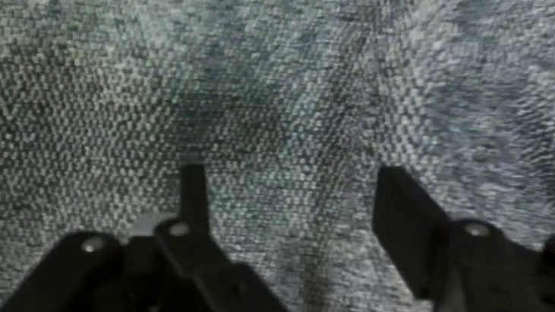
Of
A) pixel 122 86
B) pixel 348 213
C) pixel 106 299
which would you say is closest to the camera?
pixel 106 299

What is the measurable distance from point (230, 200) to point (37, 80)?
9.2cm

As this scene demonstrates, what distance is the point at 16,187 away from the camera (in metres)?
0.210

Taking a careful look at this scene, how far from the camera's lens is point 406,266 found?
153 mm

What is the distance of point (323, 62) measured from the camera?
23.4 centimetres

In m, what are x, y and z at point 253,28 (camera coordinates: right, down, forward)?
(-0.010, -0.052, 0.227)

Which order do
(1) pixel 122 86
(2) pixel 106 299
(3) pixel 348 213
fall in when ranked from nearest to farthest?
1. (2) pixel 106 299
2. (1) pixel 122 86
3. (3) pixel 348 213

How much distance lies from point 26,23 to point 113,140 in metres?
0.057

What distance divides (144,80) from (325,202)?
0.298 feet

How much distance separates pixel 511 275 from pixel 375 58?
14.5cm

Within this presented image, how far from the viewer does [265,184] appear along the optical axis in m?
0.233

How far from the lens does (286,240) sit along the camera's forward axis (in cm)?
23.9

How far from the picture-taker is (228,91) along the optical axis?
0.743 feet

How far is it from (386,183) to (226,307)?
8.5 centimetres

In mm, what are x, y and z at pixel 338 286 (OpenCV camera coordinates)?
(25, 56, 247)

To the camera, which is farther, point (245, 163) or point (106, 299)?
point (245, 163)

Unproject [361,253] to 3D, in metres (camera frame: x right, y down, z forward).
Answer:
(0.035, 0.041, 0.247)

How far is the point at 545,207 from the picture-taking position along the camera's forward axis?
0.263 meters

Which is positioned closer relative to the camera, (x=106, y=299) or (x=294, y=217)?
(x=106, y=299)

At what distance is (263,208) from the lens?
0.769 feet

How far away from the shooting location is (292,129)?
233mm

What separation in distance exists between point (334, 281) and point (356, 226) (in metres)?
0.025

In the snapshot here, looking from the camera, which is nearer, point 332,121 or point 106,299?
point 106,299
